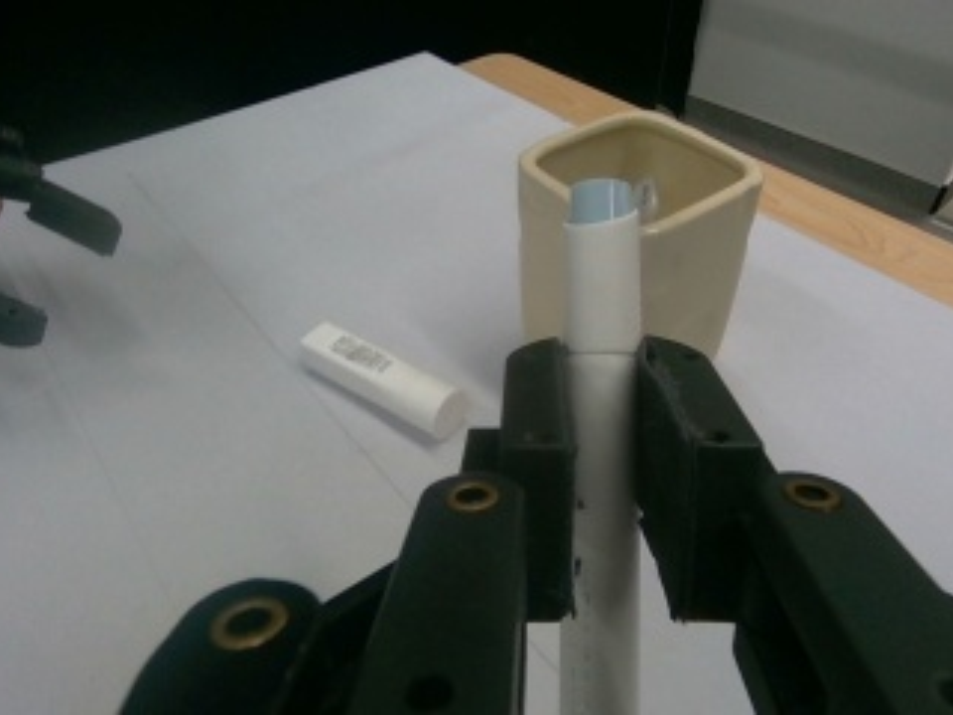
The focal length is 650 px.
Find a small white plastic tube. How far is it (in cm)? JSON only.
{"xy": [340, 356], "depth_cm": 30.8}
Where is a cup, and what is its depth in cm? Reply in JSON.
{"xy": [638, 147], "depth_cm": 30.1}
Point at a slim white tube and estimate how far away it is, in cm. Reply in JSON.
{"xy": [603, 227], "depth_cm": 9.1}
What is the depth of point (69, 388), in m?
0.32
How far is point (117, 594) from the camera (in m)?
0.24
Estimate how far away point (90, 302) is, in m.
0.37
